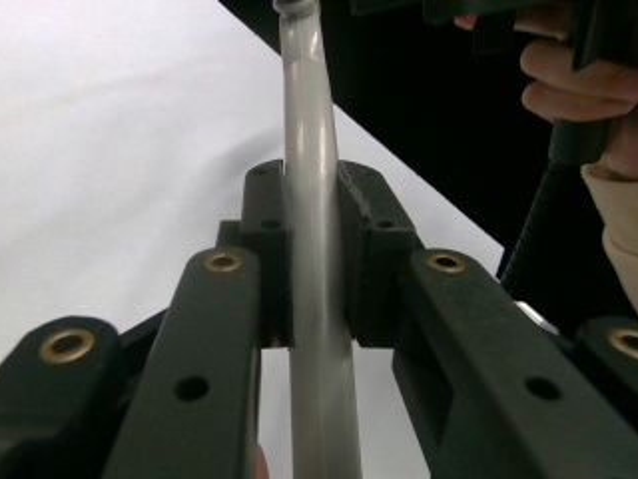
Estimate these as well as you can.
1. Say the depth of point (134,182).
Approx. 0.289 m
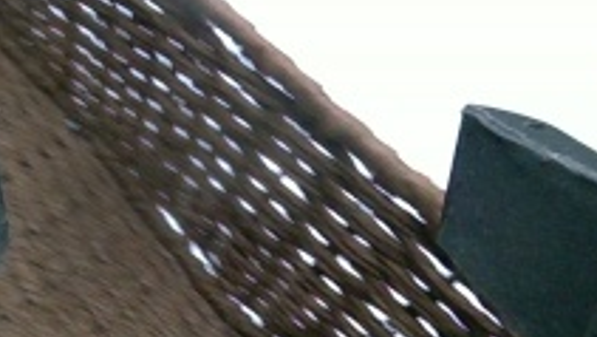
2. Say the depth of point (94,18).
Approx. 0.230 m
